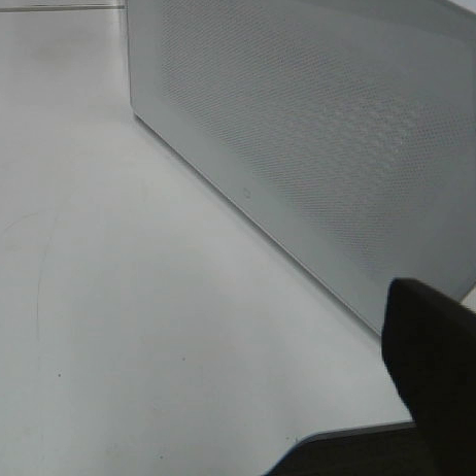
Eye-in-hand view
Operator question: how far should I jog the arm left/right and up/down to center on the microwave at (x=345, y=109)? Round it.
Translate 10 centimetres right and 2 centimetres up.
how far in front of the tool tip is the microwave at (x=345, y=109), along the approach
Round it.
21 centimetres along the approach axis.
